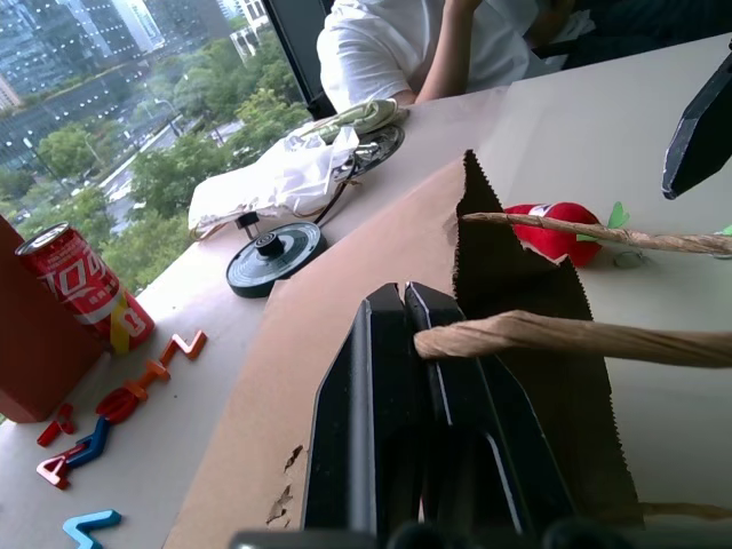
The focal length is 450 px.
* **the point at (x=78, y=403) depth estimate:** 44.6 cm.
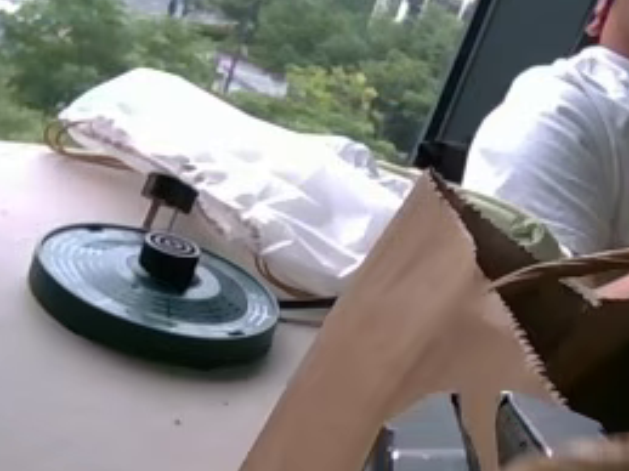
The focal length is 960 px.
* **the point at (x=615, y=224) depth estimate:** 90.4 cm.
